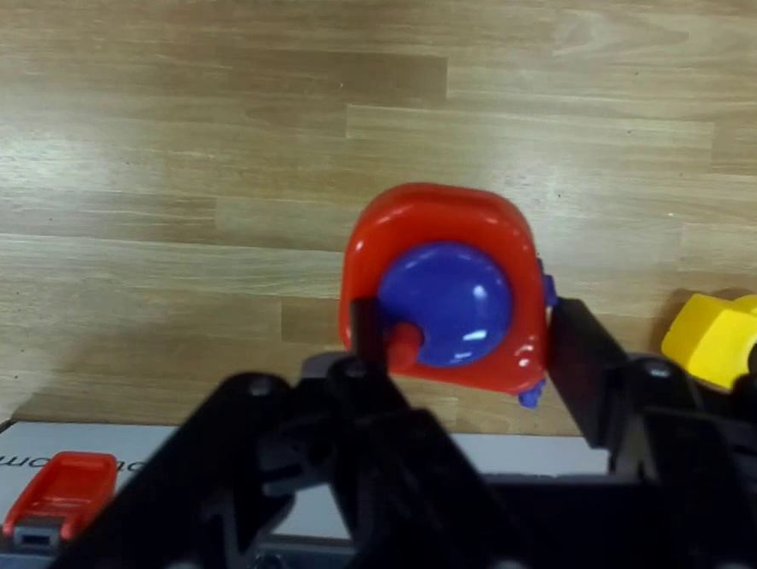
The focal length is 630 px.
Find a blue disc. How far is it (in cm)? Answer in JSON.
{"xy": [445, 292], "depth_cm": 15.7}
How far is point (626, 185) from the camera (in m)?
0.343
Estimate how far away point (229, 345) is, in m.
0.368
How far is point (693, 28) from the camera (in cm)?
32.9
